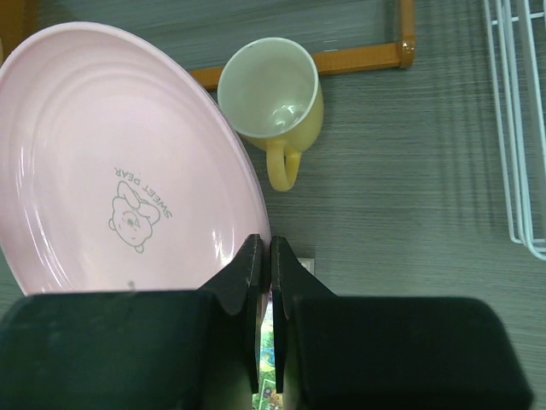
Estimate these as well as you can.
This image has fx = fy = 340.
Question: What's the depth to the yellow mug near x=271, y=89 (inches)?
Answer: 12.3 in

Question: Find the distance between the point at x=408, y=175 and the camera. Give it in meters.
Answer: 0.318 m

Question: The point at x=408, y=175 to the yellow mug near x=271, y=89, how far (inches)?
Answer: 6.0 in

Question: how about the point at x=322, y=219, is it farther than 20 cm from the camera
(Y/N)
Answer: Y

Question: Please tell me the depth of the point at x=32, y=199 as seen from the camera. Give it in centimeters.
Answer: 21.1 cm

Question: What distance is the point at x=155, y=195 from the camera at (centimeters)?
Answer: 17.6 cm

